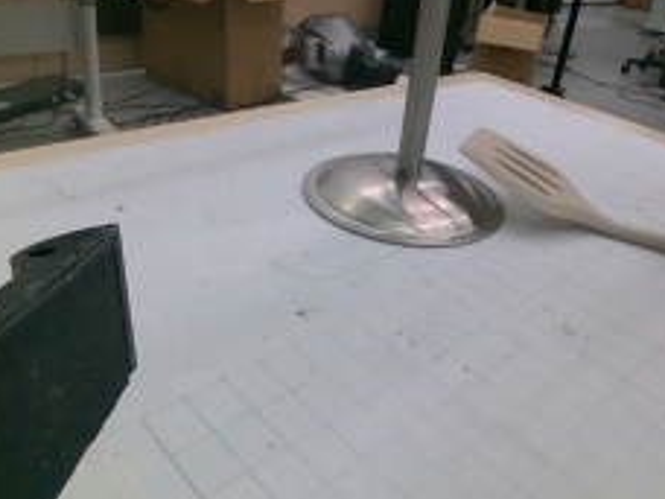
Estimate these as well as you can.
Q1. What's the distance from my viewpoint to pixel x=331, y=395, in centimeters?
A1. 28.8 cm.

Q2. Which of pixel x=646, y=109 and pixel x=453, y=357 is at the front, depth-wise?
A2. Pixel x=453, y=357.

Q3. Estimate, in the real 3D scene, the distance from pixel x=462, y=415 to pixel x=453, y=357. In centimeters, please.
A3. 3.9 cm.

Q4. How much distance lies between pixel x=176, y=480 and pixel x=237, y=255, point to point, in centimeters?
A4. 16.0 cm.

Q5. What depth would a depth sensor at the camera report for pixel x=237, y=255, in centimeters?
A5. 38.1 cm.

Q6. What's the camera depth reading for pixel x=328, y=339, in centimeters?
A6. 32.1 cm.

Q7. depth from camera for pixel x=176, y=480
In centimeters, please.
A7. 24.4 cm.

